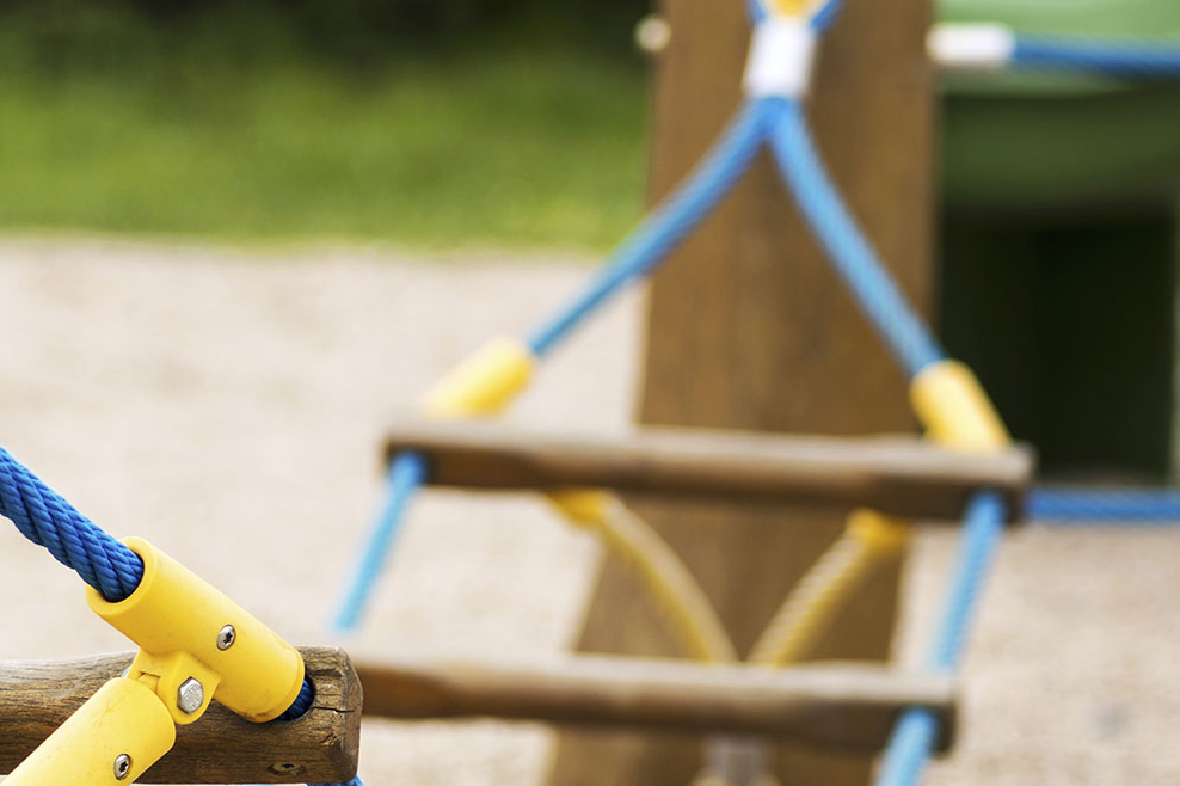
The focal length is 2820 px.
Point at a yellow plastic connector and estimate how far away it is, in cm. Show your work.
Position in the image: (202, 644)
Endpoints: (91, 588), (288, 706)
Size in pixels = √((288 - 91)² + (706 - 588)²) = 230 px
Actual size ≈ 9.1 cm
Distance = focal length · actual size / size in pixels = 2820 · 9.1 / 230 = 111.6 cm
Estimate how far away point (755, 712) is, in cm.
188.0
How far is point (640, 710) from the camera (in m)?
1.911
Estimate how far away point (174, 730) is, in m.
1.129
